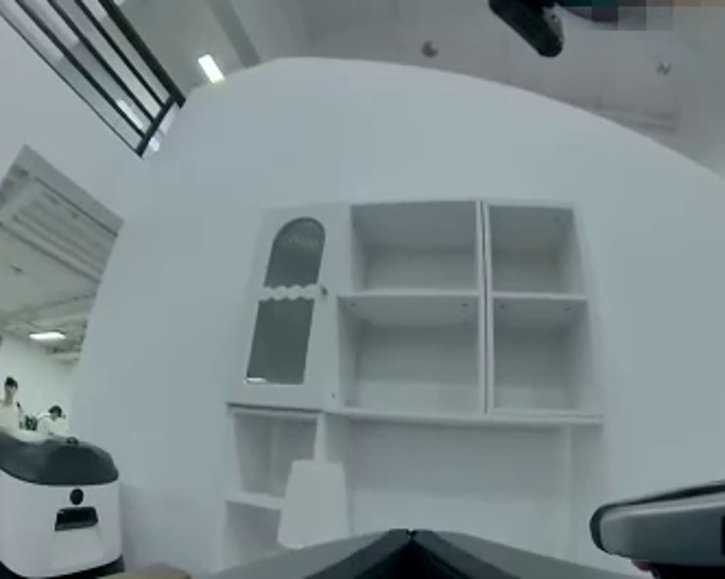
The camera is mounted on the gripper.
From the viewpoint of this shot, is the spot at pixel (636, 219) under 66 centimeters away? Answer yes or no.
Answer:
No
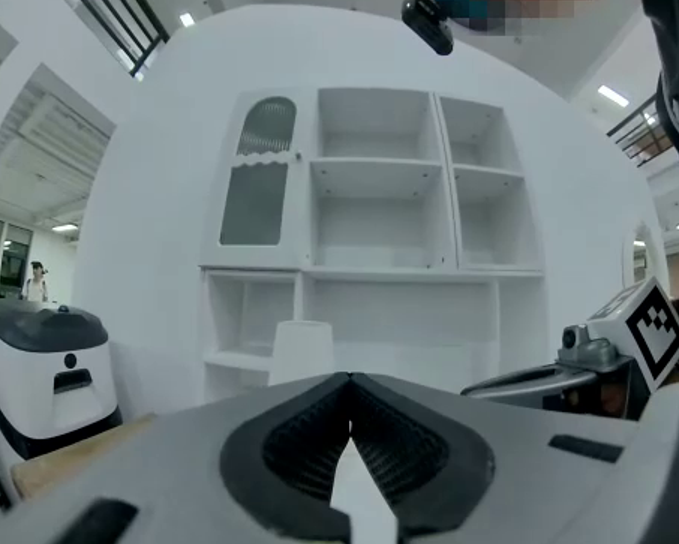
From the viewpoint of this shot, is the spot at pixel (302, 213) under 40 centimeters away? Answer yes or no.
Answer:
No
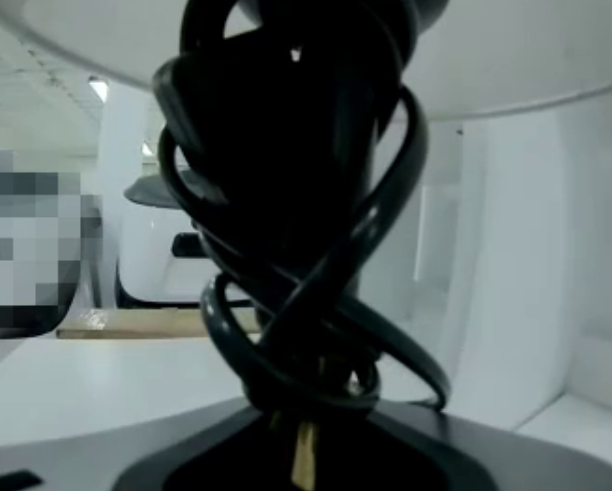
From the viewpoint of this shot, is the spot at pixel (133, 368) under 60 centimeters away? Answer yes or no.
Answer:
Yes
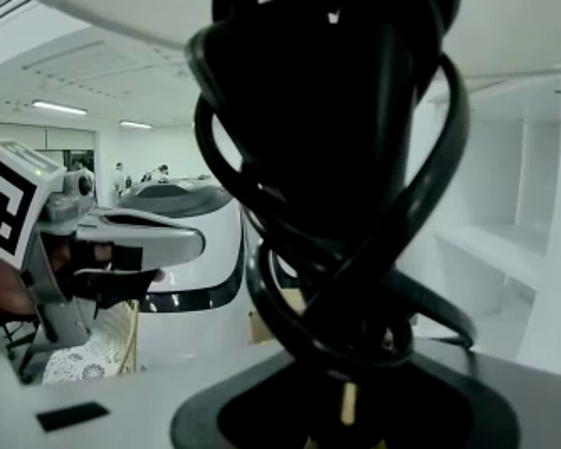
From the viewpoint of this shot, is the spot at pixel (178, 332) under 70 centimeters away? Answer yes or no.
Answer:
No
